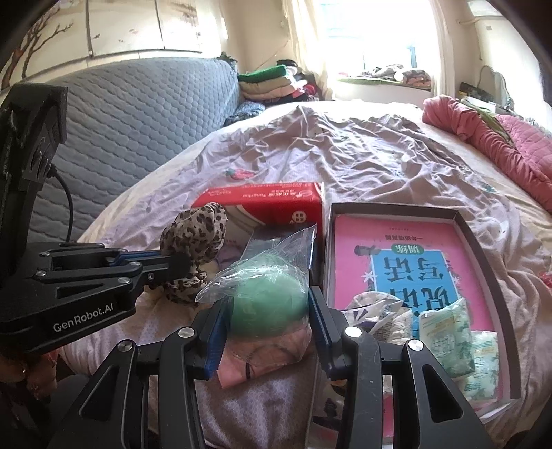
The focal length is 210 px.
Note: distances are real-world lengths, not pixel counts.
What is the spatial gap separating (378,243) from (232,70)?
187.7 cm

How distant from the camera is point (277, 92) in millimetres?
1535

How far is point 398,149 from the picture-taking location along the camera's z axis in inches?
20.56

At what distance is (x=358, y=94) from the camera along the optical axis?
7.155 ft

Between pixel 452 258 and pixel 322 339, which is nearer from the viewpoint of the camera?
pixel 322 339

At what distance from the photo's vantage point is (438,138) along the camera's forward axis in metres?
0.607

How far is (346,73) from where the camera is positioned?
93.21 inches

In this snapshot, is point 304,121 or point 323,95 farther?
point 323,95

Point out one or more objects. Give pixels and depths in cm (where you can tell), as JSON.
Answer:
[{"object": "tray", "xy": [497, 287]}, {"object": "bagged green ball", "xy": [269, 301], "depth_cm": 9.1}]

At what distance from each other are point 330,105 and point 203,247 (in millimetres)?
1483

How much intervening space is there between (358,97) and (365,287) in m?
2.923

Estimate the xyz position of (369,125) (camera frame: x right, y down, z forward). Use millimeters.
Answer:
(373, -424, 678)

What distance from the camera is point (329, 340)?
0.241ft

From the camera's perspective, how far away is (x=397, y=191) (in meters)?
0.322

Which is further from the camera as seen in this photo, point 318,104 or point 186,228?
point 318,104

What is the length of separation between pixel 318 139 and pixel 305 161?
0.137 meters

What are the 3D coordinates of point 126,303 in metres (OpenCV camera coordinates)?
(-0.070, 0.032, 0.081)

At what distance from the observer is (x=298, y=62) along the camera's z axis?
6.383ft
